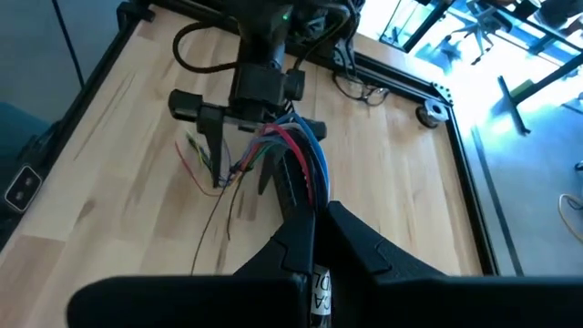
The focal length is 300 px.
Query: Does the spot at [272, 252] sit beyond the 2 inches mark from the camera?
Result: Yes
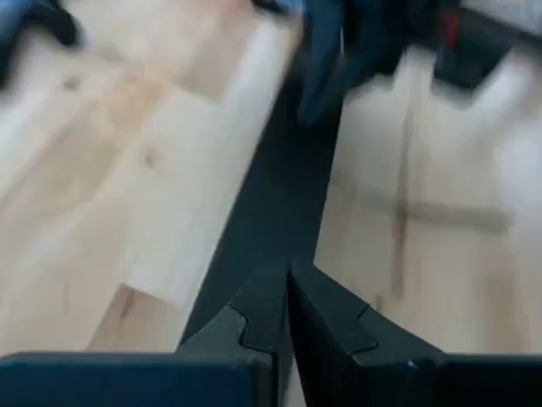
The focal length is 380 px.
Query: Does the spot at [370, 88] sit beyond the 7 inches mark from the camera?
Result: Yes
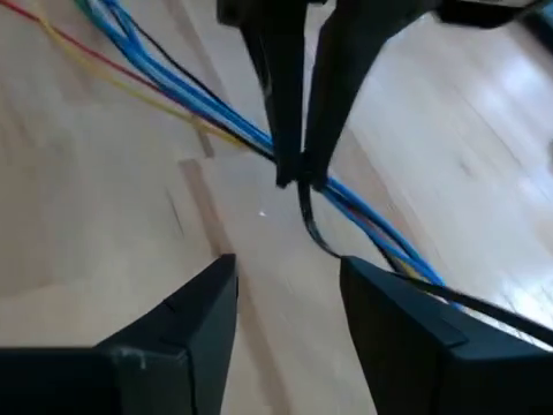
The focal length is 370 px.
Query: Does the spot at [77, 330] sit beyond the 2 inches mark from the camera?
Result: Yes
